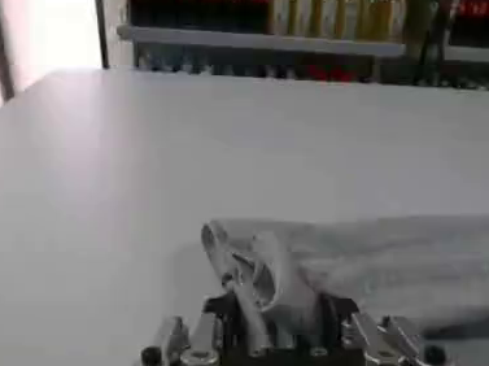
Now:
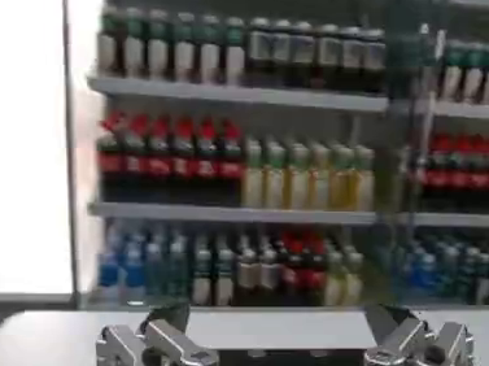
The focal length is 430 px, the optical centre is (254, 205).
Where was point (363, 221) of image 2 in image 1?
[393, 53]
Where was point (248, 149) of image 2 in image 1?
out of view
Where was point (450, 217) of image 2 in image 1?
[484, 51]
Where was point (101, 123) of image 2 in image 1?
out of view
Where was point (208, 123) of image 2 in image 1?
out of view
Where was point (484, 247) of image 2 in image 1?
out of view
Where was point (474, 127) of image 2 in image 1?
out of view
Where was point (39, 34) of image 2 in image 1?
out of view
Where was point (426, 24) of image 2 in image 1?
out of view
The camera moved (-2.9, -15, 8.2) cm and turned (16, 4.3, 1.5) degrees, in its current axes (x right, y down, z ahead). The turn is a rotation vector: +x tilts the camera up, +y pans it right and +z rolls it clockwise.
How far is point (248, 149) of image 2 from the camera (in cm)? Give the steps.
Match in image 1: out of view, so can't triangulate
Estimated depth: about 130.4 cm
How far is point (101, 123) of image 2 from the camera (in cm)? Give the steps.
Match in image 1: out of view, so can't triangulate
Estimated depth: about 126.6 cm
